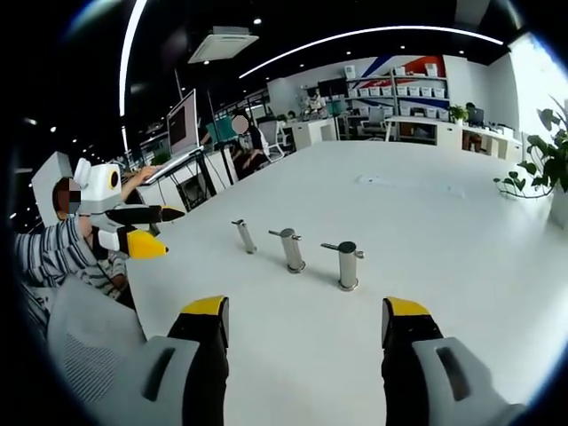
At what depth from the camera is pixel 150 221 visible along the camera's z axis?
23.9cm

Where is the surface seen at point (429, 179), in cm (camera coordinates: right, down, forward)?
(36.9, -10.5, 41.9)

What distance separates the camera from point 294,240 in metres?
0.232

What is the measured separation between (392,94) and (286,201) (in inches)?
194.96

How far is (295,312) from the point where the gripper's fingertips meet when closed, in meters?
0.091

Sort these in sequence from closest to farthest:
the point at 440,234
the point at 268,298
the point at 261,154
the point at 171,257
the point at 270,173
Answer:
the point at 268,298 < the point at 440,234 < the point at 171,257 < the point at 270,173 < the point at 261,154

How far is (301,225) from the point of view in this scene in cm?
35.7

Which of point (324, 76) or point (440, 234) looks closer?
point (440, 234)

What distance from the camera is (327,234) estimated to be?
319mm

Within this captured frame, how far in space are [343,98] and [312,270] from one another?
216.88 inches

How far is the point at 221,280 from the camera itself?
0.881 ft

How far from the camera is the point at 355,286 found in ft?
0.706

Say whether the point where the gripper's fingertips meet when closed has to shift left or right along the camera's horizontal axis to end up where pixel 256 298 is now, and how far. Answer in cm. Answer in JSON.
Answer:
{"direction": "left", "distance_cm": 5.7}

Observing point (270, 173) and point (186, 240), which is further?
point (270, 173)

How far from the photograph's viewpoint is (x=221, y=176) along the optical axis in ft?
6.605

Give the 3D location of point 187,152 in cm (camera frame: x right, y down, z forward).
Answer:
(-40.7, -24.6, 59.3)

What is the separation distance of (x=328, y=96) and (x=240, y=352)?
13.624 ft

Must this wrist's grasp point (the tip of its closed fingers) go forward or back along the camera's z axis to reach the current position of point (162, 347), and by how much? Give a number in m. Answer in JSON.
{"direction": "back", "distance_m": 0.078}

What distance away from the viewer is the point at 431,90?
9.129 ft

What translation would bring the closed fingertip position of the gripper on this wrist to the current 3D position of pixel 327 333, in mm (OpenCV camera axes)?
(30, 61, 45)

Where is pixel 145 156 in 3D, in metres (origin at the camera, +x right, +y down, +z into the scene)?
(-3.625, -1.471, 3.289)

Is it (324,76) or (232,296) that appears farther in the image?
(324,76)

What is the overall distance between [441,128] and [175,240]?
9.425 feet

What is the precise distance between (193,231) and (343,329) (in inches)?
16.34

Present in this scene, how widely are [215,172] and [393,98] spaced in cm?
445.5

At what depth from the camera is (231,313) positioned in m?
0.211

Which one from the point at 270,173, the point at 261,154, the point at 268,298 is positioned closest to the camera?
the point at 268,298
